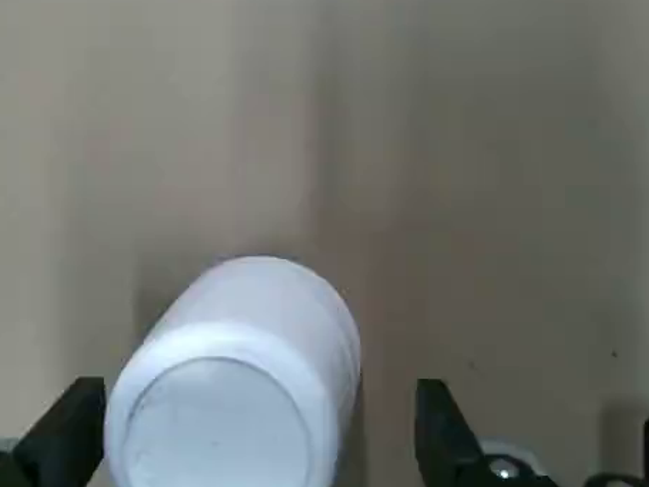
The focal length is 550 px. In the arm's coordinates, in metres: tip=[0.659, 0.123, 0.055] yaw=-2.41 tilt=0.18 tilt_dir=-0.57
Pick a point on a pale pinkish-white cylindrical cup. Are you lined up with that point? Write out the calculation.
Pale pinkish-white cylindrical cup: at (234, 409)
Spot straight below the gripper: (265, 394)
Offset right in the picture ≈ -0.004 m
Offset up in the picture ≈ 0.005 m (measured in the arm's xy plane; from this camera angle, the point appears below the landing spot)
Picture right, in the arm's axes = (cos(yaw), sin(yaw)) = (cos(-2.41), sin(-2.41)) = (-0.744, -0.668)
Picture up, in the arm's axes = (-sin(yaw), cos(yaw)) = (0.668, -0.744)
Move = offset right × picture right + offset up × picture up = -0.004 × (-0.744, -0.668) + 0.005 × (0.668, -0.744) = (0.006, -0.001) m
New position = tip + move = (0.659, 0.123) + (0.006, -0.001) = (0.665, 0.122) m
Length of the move = √(0.006² + (-0.001)²) = 0.006 m
Lined up (within 0.02 m)? 0.006 < 0.02, so yes
